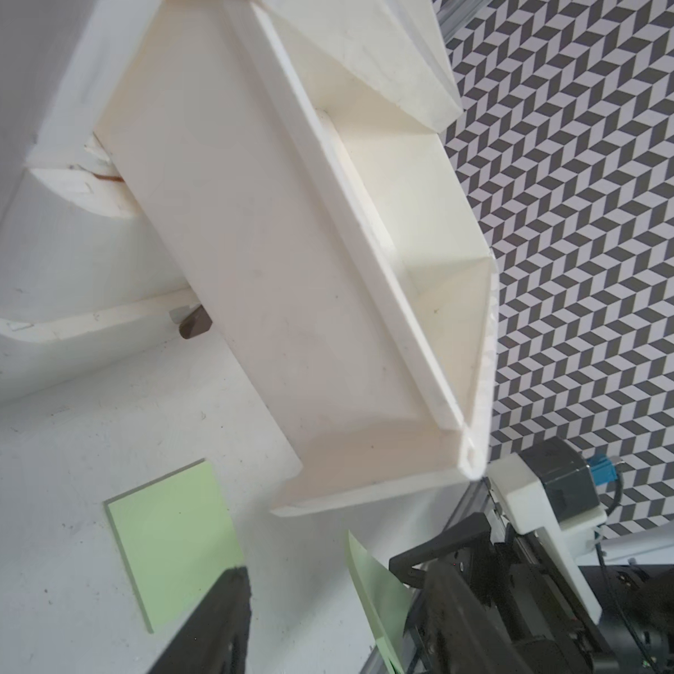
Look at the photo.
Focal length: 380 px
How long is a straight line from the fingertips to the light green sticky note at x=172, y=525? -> 207mm
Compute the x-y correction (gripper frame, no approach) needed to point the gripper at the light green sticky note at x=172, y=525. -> left by 104mm, down by 129mm
